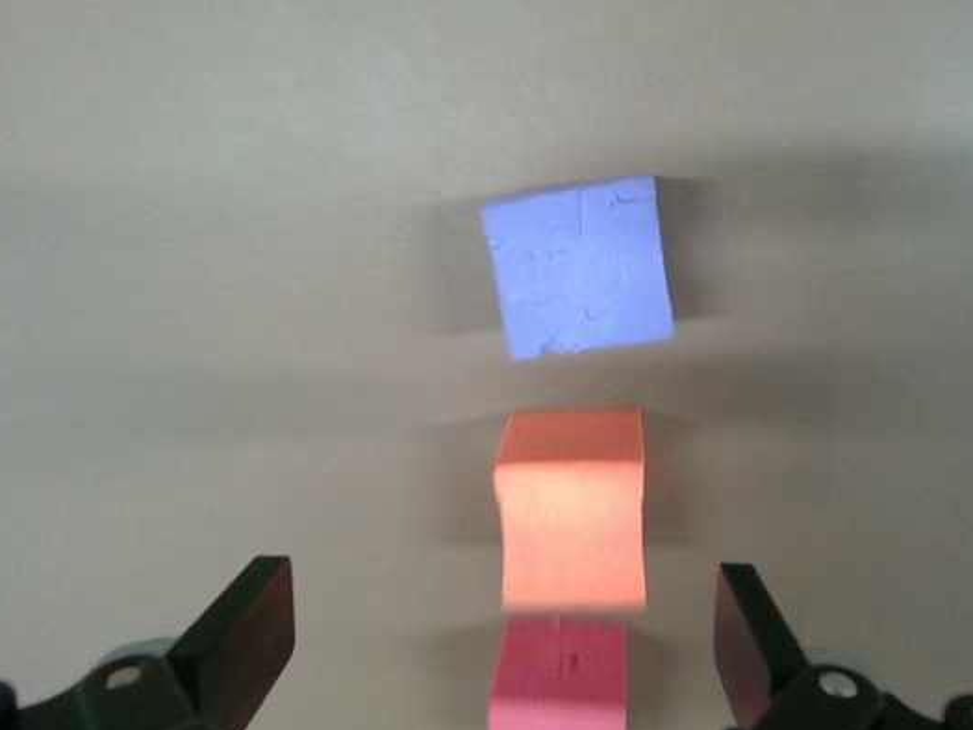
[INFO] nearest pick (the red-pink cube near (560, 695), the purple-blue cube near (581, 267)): the purple-blue cube
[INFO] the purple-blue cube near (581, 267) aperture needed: 6.1 centimeters
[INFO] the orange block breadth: 5.8 centimeters
